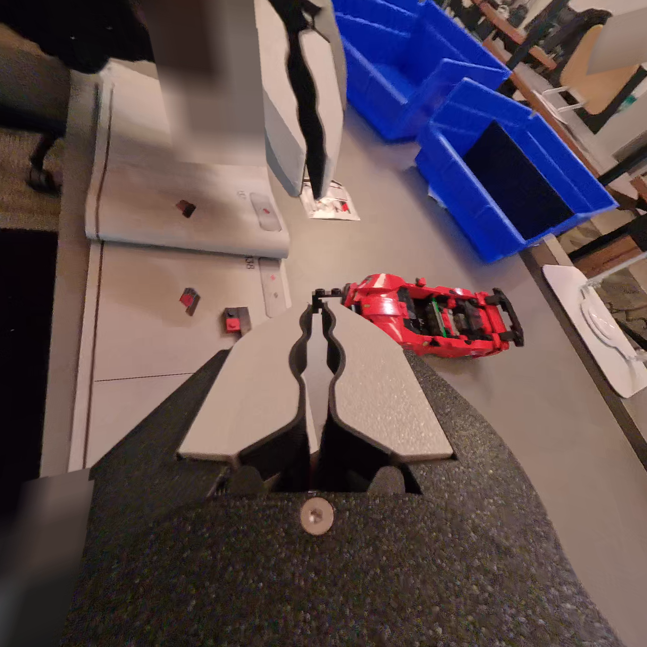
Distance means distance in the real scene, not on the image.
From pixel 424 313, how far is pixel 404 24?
0.576m

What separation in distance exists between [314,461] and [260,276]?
13.8 cm

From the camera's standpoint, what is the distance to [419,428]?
0.230 ft

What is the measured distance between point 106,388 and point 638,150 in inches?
69.99

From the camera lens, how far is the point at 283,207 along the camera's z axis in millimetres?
263

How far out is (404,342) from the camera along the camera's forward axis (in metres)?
0.222

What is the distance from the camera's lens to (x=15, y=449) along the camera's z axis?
130 mm

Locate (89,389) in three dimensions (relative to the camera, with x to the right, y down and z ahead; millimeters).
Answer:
(-121, 34, 144)

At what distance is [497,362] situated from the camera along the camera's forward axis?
0.308 m

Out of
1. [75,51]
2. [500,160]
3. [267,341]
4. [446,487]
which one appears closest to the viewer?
[446,487]

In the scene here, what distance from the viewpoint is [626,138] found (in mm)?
3622

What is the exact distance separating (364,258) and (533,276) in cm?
33.0

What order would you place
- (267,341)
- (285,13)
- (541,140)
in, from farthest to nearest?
(541,140) → (285,13) → (267,341)

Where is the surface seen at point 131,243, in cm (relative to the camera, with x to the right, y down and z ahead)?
(-12.6, -5.3, 18.3)

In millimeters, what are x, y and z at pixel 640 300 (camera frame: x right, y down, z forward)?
(3406, -251, 3021)

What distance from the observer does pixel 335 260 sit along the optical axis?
26.5 centimetres

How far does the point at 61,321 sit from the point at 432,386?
0.188m

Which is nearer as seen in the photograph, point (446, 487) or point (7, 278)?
point (446, 487)

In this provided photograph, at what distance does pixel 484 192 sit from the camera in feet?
1.118

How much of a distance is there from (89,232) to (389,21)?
61.2cm

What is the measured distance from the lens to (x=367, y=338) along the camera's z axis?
101 millimetres

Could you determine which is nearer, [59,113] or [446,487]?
[446,487]

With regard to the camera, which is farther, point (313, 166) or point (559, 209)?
point (559, 209)
